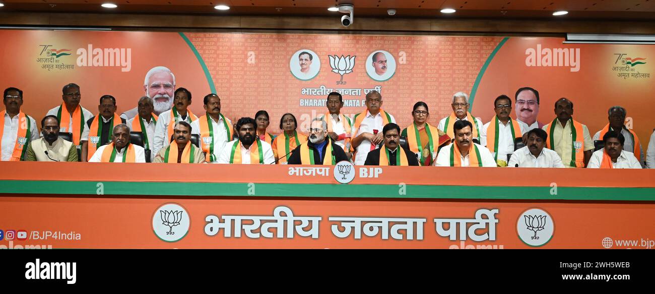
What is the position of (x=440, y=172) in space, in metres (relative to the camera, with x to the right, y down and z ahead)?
(0.87, 0.19, 3.94)

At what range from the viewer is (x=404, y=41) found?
6.26 m

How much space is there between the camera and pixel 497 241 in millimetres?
3914

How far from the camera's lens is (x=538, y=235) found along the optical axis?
3.91m

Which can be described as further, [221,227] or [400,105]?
[400,105]

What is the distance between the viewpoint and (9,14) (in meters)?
6.14

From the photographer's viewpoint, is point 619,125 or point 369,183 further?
point 619,125

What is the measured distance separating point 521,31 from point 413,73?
4.70 ft

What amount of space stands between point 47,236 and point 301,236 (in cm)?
193

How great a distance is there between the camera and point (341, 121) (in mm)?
6059

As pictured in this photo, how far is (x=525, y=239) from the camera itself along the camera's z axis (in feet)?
12.8

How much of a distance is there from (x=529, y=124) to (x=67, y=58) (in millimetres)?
5611

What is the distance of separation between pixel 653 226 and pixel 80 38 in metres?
6.20

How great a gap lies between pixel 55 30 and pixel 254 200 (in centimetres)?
394

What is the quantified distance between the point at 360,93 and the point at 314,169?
2499mm

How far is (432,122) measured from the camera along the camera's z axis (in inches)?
246

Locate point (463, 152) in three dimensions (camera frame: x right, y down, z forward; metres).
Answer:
(1.21, 0.04, 4.54)

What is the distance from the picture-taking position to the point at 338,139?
19.3ft

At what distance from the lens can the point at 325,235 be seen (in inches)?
154

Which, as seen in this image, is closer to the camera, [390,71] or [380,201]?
[380,201]

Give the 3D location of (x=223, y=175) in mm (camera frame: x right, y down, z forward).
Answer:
(-799, 217, 3934)
